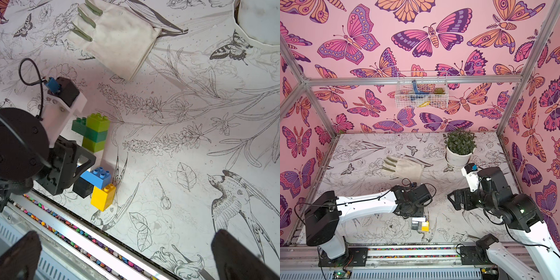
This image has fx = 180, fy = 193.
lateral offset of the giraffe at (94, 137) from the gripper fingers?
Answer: Left by 0.064 m.
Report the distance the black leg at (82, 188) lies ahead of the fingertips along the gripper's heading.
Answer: 0.225 m.
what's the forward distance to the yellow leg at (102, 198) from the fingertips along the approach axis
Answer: 0.202 m.
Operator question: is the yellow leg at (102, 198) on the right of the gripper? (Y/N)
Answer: N.
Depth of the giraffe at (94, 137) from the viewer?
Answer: 0.351 m.
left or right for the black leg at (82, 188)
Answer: Left.
